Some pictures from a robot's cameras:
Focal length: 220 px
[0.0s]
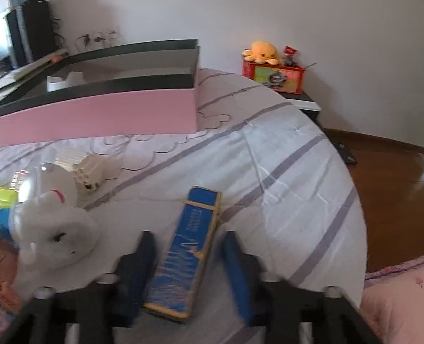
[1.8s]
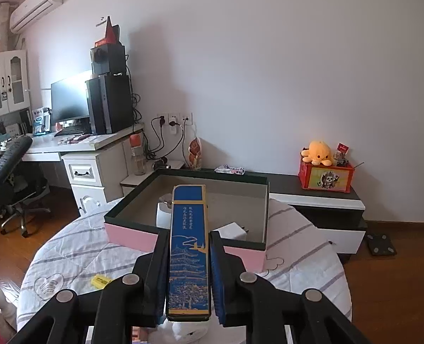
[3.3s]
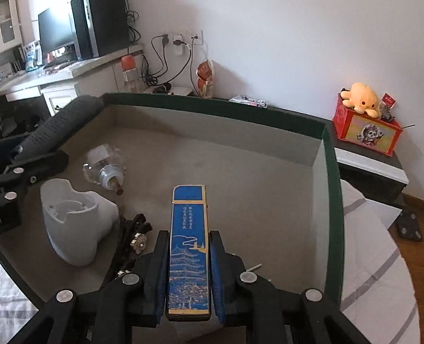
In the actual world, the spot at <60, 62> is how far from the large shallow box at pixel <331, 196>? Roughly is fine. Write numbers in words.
One hundred fifty centimetres
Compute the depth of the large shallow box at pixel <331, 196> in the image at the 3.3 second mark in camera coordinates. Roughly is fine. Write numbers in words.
Fourteen centimetres
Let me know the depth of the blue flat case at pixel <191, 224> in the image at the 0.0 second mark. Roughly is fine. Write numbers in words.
Eleven centimetres
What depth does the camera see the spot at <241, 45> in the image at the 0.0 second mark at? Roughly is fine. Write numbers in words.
One hundred thirteen centimetres
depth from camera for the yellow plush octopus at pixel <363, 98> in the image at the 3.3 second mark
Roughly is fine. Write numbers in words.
Seventy-three centimetres
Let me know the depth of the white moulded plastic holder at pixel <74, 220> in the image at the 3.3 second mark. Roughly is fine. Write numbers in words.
Eleven centimetres
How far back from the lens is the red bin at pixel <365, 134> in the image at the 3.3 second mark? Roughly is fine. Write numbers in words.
Eighty centimetres
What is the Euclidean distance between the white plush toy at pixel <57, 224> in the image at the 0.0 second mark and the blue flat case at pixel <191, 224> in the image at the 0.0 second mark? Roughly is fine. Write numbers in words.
Seven centimetres
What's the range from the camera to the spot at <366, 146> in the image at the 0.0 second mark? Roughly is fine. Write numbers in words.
One hundred fifty-six centimetres
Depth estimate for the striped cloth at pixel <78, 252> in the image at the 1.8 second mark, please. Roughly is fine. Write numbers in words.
Thirty-three centimetres
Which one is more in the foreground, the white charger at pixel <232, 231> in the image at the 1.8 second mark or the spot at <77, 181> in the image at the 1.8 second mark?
The white charger at pixel <232, 231> in the image at the 1.8 second mark
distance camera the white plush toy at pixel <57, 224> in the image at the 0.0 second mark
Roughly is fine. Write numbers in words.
Nine centimetres
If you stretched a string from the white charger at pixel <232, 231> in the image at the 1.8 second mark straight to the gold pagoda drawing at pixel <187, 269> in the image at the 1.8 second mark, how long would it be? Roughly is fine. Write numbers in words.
Twenty-nine centimetres
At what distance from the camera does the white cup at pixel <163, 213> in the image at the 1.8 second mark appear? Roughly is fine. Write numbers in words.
Thirty-seven centimetres
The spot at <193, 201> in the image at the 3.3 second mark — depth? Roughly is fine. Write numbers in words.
Twelve centimetres
